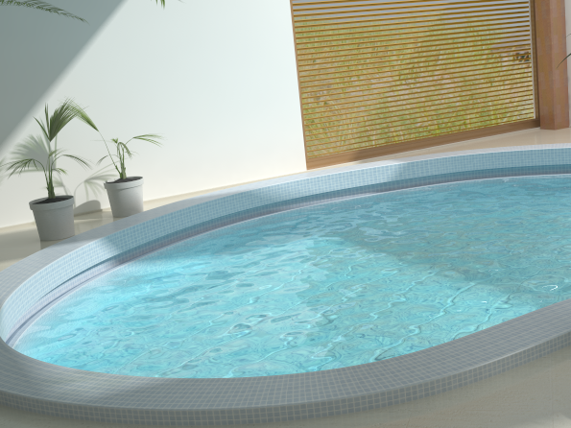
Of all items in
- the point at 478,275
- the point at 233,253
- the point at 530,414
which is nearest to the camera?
the point at 530,414

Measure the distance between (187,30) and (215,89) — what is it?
742mm

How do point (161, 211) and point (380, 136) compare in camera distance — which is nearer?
point (161, 211)

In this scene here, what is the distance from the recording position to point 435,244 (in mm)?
7606

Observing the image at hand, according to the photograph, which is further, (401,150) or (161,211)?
(401,150)

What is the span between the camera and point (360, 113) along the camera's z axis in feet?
59.0

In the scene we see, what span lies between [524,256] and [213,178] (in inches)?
170

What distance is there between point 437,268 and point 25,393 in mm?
3585

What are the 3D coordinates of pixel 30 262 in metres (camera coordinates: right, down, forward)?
(-2.07, 0.39, 7.12)

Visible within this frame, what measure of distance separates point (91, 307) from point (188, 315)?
36.8 inches

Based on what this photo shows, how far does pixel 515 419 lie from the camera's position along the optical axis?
361 cm

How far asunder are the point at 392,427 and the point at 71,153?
6427 mm

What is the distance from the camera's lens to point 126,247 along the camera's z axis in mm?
8079

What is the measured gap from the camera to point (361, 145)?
18.1 metres

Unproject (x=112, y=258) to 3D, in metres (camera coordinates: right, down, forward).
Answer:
(-1.60, 0.41, 8.07)

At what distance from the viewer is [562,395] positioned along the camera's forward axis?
378 centimetres

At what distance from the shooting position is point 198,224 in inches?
357

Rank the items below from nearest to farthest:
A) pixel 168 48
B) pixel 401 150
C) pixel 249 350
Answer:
1. pixel 249 350
2. pixel 168 48
3. pixel 401 150

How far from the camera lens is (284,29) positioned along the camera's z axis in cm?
1025

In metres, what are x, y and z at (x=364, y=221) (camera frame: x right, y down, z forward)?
(0.82, 0.07, 8.82)

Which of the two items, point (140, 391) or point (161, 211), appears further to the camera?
point (161, 211)

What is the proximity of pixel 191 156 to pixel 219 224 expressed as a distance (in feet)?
3.47

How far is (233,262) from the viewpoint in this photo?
7751mm
